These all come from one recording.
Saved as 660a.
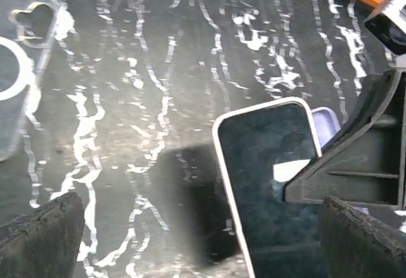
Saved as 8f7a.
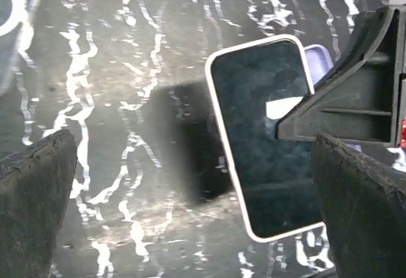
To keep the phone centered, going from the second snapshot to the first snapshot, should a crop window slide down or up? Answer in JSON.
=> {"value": "down"}
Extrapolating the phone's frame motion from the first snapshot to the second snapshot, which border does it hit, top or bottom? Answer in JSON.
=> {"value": "top"}
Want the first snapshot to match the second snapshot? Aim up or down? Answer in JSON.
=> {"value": "down"}
